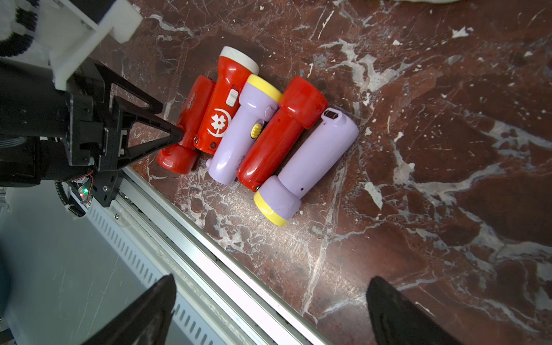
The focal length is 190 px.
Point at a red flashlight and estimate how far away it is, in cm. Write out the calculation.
Position in the image: (303, 103)
Endpoints: (244, 184), (314, 87)
Span in pixels = sqrt((314 - 244)**2 + (184 - 87)**2) = 120 px
Physical span ~ 11.8 cm
Distance from the camera = focal length * physical span / span in pixels = 190 * 11.8 / 120 = 18.7 cm
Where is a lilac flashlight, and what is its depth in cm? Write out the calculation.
Position in the image: (279, 195)
Endpoints: (264, 215), (348, 117)
Span in pixels = sqrt((348 - 264)**2 + (215 - 117)**2) = 129 px
Physical span ~ 11.8 cm
Distance from the camera = focal length * physical span / span in pixels = 190 * 11.8 / 129 = 17.4 cm
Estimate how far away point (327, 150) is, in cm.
18.5
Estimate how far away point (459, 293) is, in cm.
17.2
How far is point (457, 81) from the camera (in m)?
0.18
